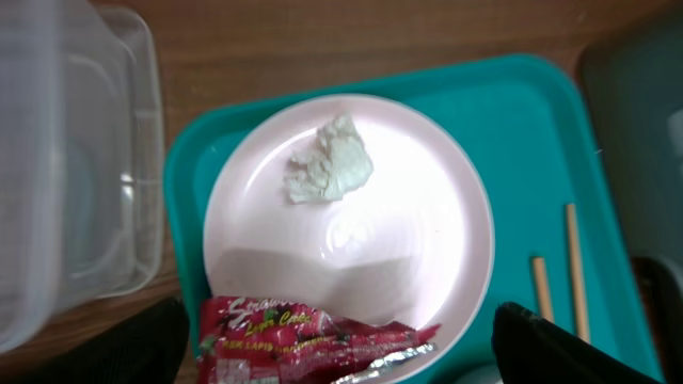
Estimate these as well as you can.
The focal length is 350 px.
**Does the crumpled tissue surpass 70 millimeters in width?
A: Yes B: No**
B

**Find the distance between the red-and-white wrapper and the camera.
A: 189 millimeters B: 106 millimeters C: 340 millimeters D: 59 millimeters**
A

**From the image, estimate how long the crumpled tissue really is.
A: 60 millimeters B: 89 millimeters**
A

